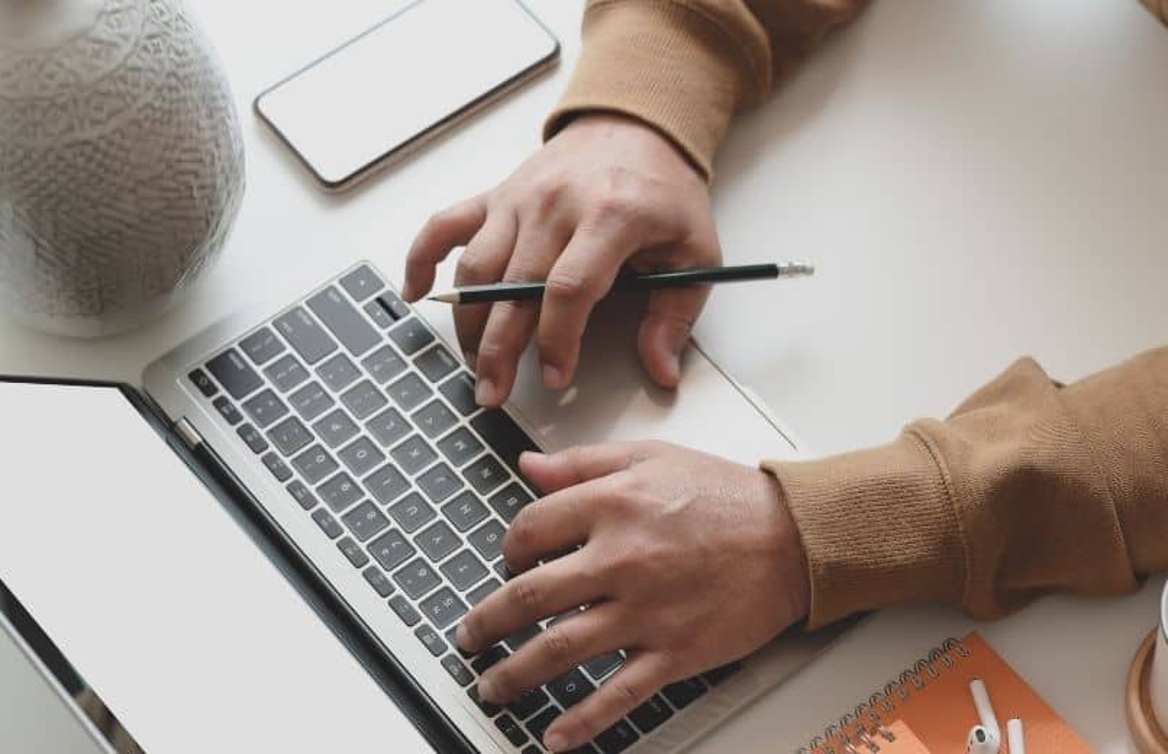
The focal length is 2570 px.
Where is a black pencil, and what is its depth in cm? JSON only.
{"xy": [631, 283], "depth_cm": 126.1}
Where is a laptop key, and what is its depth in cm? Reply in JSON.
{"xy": [344, 321], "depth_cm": 126.3}
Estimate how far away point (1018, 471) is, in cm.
117.4
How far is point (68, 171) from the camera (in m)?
1.136
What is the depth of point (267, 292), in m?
1.282
